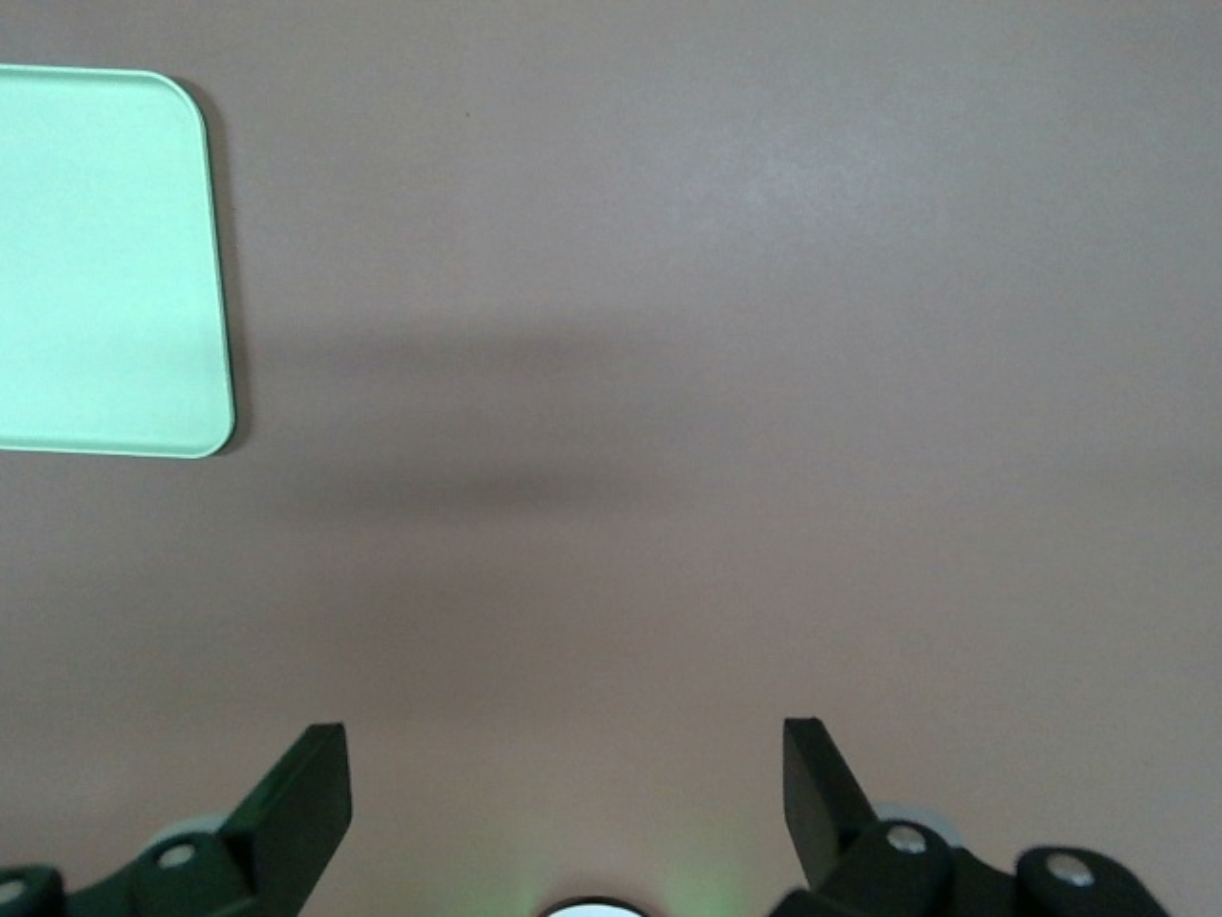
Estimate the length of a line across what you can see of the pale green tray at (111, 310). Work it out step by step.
Physical size ≈ 27.4 cm
Edges: (117, 71), (117, 453)
Apparent size = 453 - 71 = 382 px
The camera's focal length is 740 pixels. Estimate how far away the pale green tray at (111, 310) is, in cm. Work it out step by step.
Depth = focal length × physical size / apparent size = 740 × 27.4 / 382 = 53.1 cm
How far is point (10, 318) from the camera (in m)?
0.55
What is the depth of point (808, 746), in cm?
13.3
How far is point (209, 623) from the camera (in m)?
0.61
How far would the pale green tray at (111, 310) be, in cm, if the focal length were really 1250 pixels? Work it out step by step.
Depth = focal length × physical size / apparent size = 1250 × 27.4 / 382 = 89.7 cm
